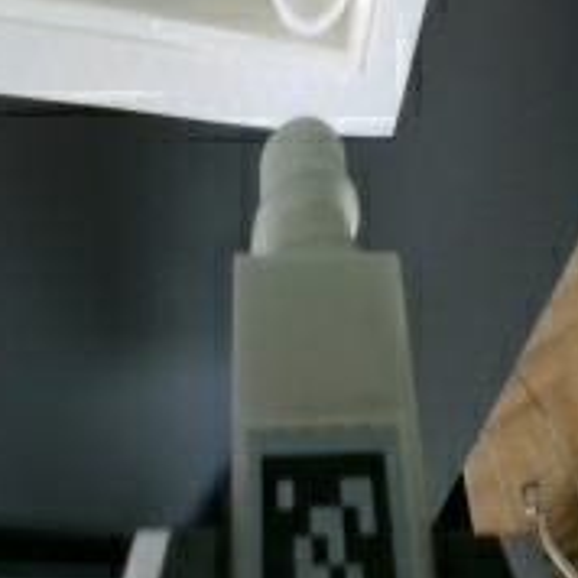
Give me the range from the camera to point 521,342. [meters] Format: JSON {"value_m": 0.366}
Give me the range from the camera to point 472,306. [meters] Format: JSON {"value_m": 0.342}
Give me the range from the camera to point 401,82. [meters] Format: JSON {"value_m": 0.219}
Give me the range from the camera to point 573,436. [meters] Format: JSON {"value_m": 2.047}
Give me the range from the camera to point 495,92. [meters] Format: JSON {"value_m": 0.262}
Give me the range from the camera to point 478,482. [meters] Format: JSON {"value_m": 2.136}
